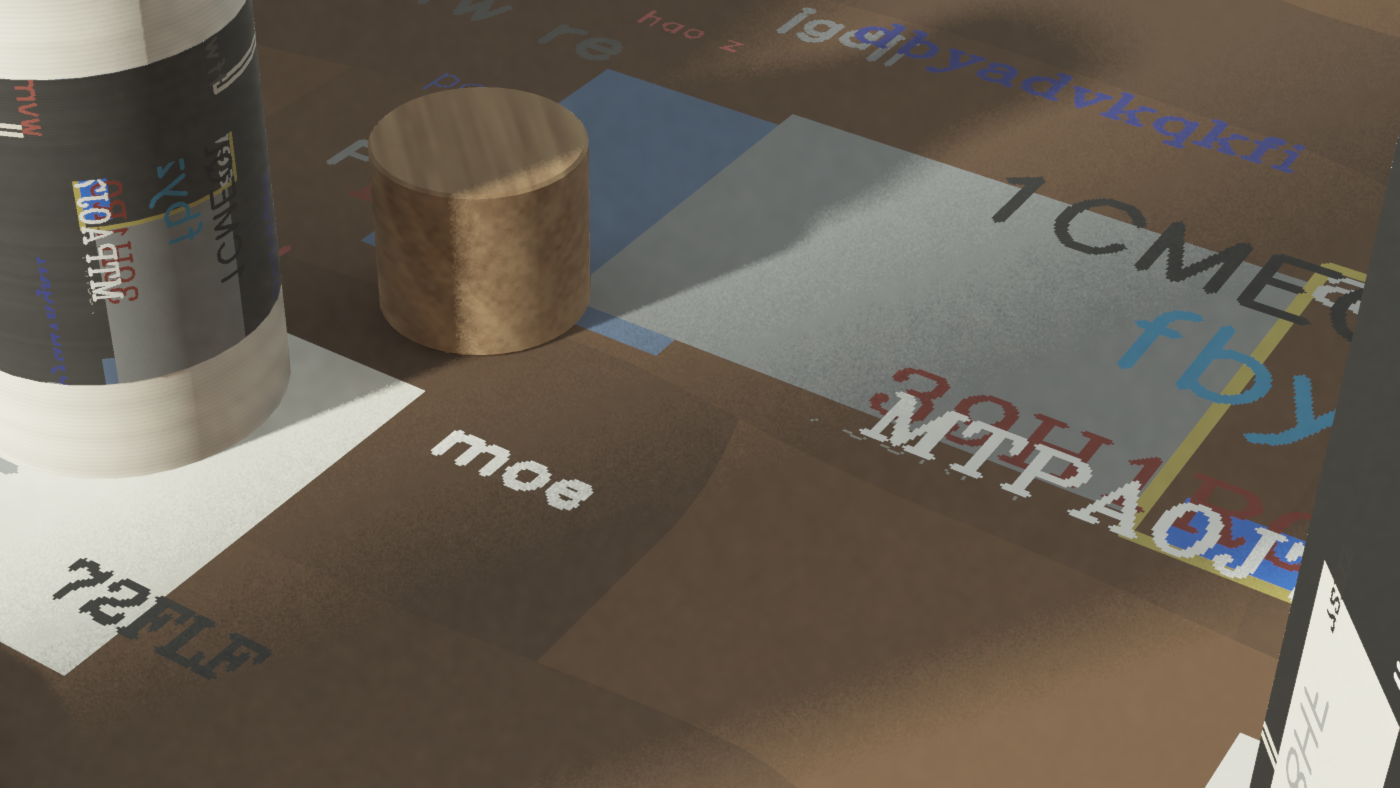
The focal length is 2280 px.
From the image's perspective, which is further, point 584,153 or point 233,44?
point 584,153

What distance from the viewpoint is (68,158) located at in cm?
26.8

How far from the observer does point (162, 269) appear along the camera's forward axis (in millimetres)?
281

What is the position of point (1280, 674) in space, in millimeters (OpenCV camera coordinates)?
(42, 20, 166)

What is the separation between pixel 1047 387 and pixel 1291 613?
0.507ft

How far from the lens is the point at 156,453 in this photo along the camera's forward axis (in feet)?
0.97

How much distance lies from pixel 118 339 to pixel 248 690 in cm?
4.9

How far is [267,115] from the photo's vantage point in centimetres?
37.3

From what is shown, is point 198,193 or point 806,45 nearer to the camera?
point 198,193

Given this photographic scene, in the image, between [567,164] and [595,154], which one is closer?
[567,164]

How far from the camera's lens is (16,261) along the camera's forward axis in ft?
0.91

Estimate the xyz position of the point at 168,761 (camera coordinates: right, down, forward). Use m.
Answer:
(-0.060, 0.041, 0.256)

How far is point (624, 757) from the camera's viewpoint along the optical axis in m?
0.26

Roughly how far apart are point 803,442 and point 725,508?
18mm

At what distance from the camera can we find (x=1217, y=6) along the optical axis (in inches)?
16.19

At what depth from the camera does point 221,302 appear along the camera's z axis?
29.0 cm

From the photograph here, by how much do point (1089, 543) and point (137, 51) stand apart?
13.1 centimetres
